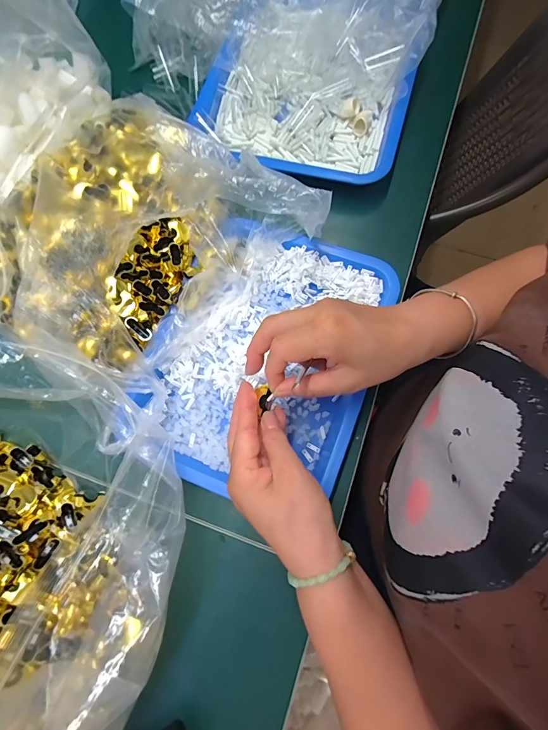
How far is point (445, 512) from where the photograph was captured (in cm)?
25.4

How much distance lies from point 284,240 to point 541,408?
0.949 ft

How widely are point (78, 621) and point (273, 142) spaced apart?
0.55 meters

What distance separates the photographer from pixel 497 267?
1.113ft

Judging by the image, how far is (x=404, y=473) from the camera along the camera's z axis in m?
0.31

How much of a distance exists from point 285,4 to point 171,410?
21.91 inches

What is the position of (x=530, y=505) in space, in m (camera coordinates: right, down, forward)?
(0.148, 0.081, 0.208)

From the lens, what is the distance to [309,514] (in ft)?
0.83

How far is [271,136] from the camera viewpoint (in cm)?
45.9

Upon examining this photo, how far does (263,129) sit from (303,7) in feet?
0.63

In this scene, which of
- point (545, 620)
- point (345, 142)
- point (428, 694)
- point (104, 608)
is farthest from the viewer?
point (345, 142)

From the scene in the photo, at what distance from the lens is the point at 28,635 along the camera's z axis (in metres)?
0.31

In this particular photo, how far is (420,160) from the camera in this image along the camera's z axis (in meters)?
0.47

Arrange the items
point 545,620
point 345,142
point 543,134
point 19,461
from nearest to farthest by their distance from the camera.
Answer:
point 545,620 < point 19,461 < point 345,142 < point 543,134

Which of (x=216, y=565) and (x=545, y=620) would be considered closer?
(x=545, y=620)

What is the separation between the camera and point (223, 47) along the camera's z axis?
0.47 metres

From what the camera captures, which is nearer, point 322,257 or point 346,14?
point 322,257

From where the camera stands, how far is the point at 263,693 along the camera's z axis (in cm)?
33.8

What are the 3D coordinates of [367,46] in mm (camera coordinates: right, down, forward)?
(118, -401, 454)

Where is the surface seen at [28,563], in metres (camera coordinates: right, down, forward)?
(-0.222, 0.180, 0.326)

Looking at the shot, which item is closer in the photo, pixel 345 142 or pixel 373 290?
pixel 373 290

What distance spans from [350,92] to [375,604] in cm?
56.7

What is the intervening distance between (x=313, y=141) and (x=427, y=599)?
1.597 ft
